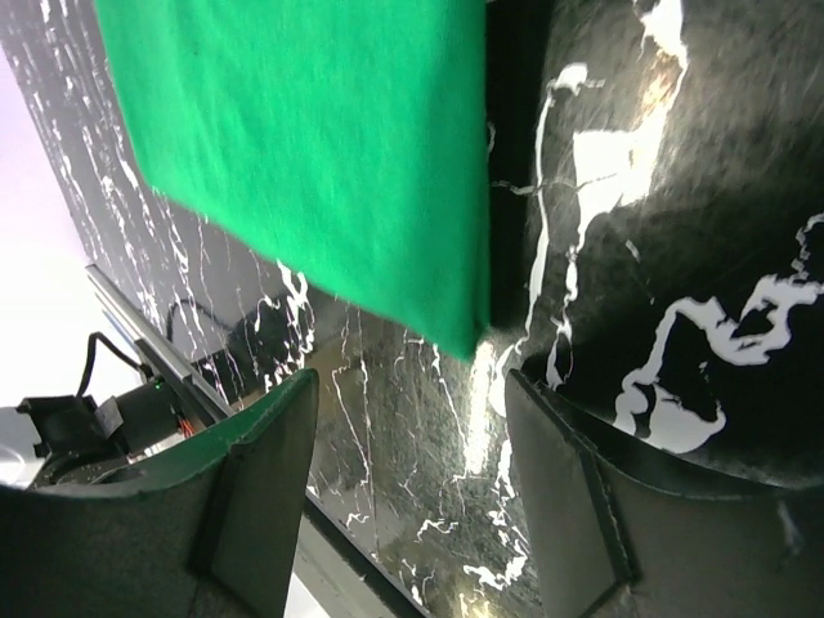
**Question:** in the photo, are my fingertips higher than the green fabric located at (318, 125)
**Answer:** No.

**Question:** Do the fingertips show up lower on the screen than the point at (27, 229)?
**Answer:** Yes.

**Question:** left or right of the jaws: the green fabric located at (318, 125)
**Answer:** Left for the green fabric located at (318, 125).

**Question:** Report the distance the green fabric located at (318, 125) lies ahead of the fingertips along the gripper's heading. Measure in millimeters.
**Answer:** 55 millimeters from the fingertips.

